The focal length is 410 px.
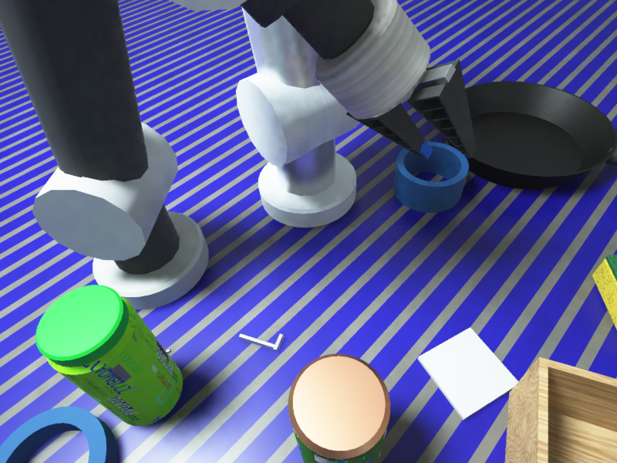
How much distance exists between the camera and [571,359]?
0.410 meters

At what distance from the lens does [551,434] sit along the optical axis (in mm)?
364

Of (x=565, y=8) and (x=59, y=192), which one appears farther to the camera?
(x=565, y=8)

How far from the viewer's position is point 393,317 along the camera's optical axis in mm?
454

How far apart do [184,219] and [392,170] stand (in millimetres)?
312

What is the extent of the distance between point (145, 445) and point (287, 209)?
0.301 meters

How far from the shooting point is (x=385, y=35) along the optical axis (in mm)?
259

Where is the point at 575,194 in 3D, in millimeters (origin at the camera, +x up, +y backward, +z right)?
(52, -560, 368)

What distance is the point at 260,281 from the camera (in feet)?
1.635

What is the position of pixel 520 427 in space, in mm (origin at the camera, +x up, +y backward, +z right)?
(-161, -336, 175)

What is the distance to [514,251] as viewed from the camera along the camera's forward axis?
1.651 feet

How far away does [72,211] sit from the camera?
37.2 cm

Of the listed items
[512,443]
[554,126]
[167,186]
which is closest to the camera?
[512,443]

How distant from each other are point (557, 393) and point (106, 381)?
374 mm

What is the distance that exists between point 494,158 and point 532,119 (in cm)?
13.1

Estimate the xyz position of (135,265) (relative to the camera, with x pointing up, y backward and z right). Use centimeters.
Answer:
(-3.8, -46.0, -19.6)

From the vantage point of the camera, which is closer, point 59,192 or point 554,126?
point 59,192

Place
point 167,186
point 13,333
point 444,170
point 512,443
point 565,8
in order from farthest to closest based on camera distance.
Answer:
1. point 565,8
2. point 444,170
3. point 13,333
4. point 167,186
5. point 512,443

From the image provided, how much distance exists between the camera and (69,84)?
29.3 cm

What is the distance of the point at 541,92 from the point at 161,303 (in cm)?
66.2

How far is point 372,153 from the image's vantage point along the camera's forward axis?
0.646 metres

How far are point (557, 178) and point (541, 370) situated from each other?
1.001ft

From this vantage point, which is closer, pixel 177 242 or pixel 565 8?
pixel 177 242
